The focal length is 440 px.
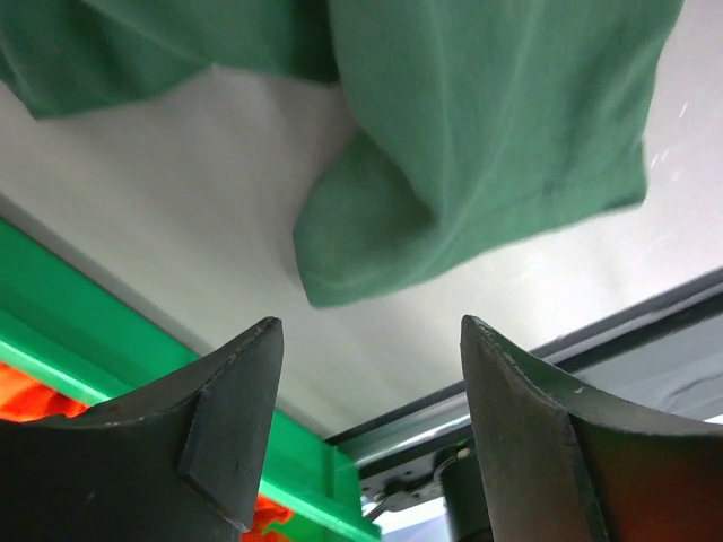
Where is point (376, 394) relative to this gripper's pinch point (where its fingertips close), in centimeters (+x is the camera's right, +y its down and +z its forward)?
(0.5, 6.3, 14.6)

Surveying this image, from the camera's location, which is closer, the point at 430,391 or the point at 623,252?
the point at 623,252

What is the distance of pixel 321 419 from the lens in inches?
12.14

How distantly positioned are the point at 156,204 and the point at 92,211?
29 mm

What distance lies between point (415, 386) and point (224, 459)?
0.213 metres

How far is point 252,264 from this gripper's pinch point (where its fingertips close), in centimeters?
9.3

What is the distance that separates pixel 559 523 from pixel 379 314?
0.178 metres

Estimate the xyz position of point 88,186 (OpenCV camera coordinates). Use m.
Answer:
(-0.119, -0.036, 0.187)

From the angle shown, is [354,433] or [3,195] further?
[354,433]

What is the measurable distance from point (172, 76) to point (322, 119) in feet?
0.185

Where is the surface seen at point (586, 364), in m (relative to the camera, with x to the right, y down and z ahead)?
(0.147, 0.062, 0.293)

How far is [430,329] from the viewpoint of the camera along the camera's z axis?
10.18 inches

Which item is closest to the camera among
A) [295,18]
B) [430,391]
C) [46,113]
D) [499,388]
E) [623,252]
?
[499,388]

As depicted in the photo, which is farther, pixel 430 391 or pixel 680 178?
pixel 430 391

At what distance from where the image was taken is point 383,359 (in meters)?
0.273

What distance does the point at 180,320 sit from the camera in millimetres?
239

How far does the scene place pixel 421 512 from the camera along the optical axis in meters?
0.407

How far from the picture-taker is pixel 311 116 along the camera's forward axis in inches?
6.88

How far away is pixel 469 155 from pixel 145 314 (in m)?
0.189

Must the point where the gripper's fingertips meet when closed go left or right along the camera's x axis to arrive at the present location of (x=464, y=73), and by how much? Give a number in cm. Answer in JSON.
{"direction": "right", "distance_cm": 2.6}

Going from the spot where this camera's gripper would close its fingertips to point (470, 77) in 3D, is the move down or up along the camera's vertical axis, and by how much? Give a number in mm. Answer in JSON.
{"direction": "up", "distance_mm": 74}

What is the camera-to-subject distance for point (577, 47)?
165mm

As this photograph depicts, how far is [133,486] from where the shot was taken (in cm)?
6.0

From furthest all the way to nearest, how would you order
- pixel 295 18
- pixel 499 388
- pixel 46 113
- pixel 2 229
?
pixel 2 229, pixel 46 113, pixel 295 18, pixel 499 388

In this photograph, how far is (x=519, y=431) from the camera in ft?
0.291

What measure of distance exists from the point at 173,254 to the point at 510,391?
6.87 inches

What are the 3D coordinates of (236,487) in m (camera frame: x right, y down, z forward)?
(-0.030, 0.049, 0.100)
